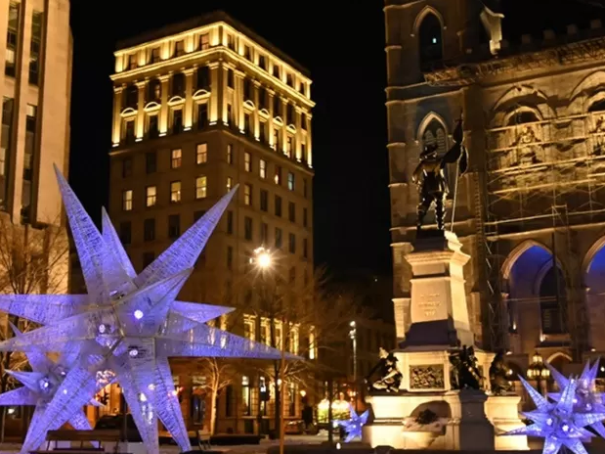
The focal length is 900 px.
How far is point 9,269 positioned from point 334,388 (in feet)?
132

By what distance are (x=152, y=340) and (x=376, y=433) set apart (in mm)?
10015

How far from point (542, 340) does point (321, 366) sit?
13.8 metres

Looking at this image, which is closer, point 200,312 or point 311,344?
point 200,312

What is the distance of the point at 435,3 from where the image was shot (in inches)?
2465

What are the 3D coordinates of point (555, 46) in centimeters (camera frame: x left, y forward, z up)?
(-1565, 5594, 1116)

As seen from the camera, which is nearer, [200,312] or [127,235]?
[200,312]

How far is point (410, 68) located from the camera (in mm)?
62351

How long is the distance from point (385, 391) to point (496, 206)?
3585 cm

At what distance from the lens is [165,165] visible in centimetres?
7448

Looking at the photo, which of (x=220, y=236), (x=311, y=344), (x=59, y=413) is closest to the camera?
(x=59, y=413)

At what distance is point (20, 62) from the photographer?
5214 cm

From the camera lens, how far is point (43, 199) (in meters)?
52.2

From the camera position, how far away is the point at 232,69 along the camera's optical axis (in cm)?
7404

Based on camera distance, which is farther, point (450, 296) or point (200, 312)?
point (450, 296)

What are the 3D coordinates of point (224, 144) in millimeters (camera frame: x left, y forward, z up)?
(6264, 72101, 6613)

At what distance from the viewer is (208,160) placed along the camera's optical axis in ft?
236

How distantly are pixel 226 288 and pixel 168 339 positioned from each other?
1797 inches

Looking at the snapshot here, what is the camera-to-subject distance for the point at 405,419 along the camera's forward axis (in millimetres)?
22685

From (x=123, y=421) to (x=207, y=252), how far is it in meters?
53.9

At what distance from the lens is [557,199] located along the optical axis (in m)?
54.9

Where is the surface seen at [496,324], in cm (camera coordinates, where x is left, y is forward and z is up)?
(-1154, 5405, -580)

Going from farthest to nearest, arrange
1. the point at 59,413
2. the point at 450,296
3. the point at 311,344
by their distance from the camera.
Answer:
the point at 311,344
the point at 450,296
the point at 59,413
